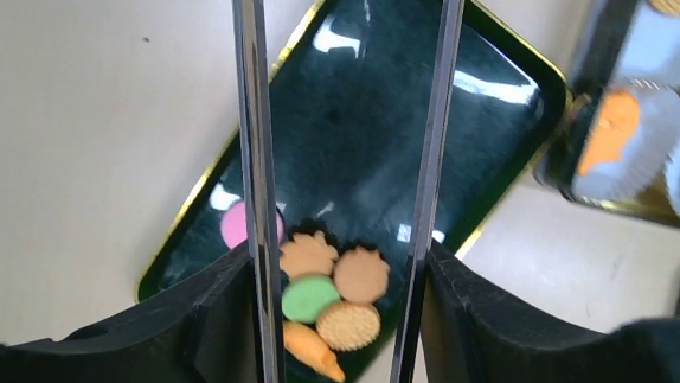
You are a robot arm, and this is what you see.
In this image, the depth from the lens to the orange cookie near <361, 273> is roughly 340 millimeters.
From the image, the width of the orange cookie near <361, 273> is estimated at 40 millimeters.
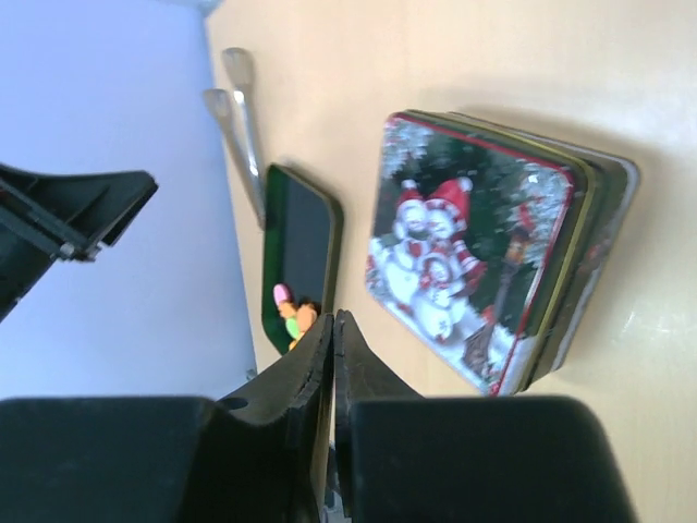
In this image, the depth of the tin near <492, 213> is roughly 273 millimeters.
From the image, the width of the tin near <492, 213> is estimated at 172 millimeters.
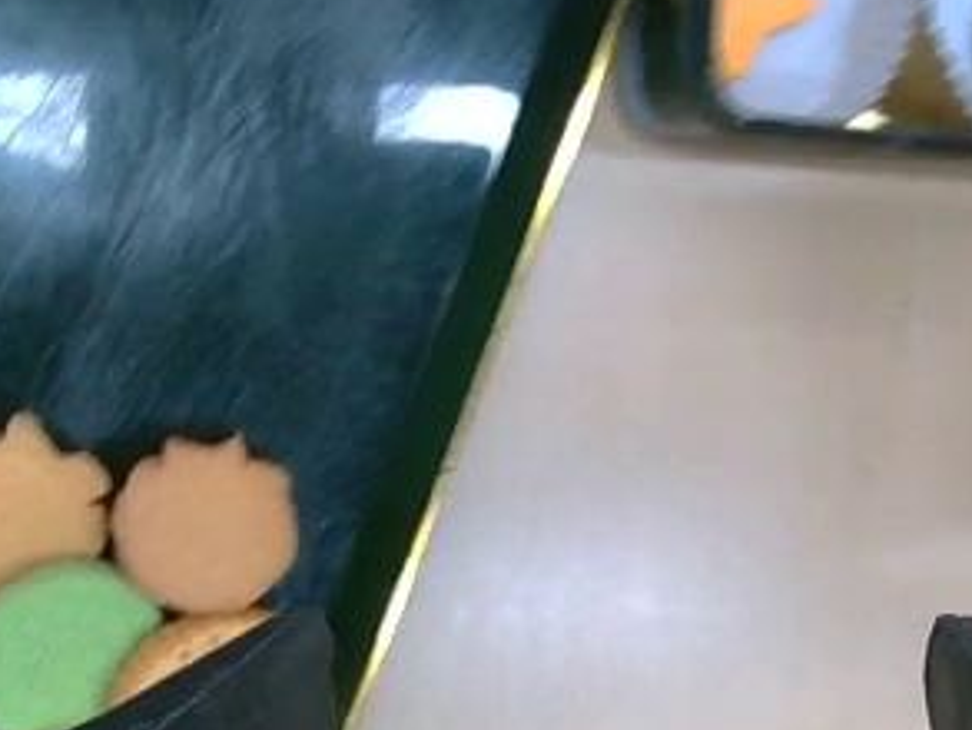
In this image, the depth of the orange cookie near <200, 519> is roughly 298 millimeters.
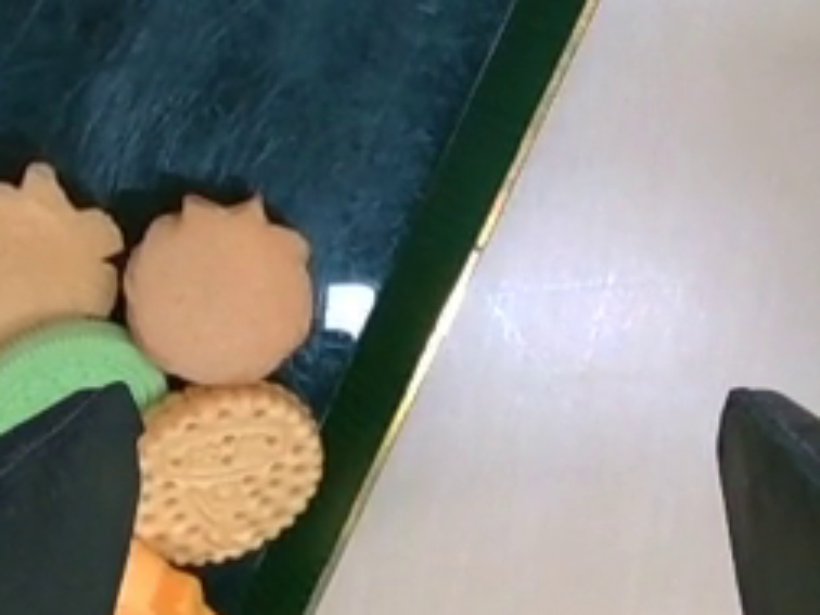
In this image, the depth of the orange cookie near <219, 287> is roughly 273 millimeters.
